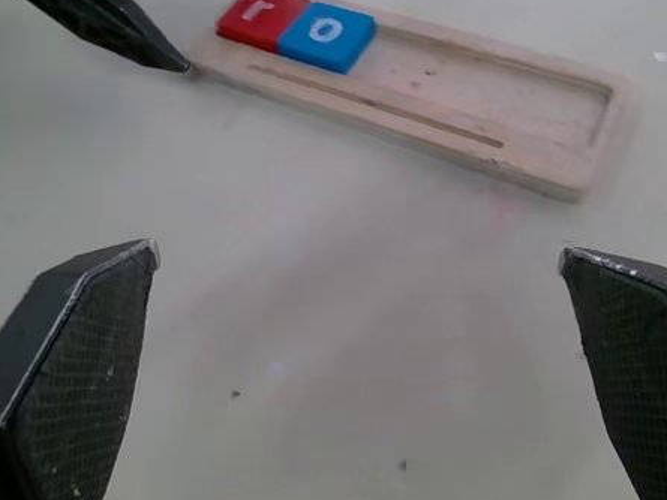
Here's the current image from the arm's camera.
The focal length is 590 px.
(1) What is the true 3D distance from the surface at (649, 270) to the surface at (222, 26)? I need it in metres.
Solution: Looks like 0.219m.
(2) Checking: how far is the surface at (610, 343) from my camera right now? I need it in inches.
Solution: Around 3.5in.
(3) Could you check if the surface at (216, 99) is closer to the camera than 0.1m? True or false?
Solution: False
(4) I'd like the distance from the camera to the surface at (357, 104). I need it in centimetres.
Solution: The camera is 23.9cm from the surface at (357, 104).
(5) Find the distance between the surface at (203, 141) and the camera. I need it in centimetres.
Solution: Looks like 23.5cm.
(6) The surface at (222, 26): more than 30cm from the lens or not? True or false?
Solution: False
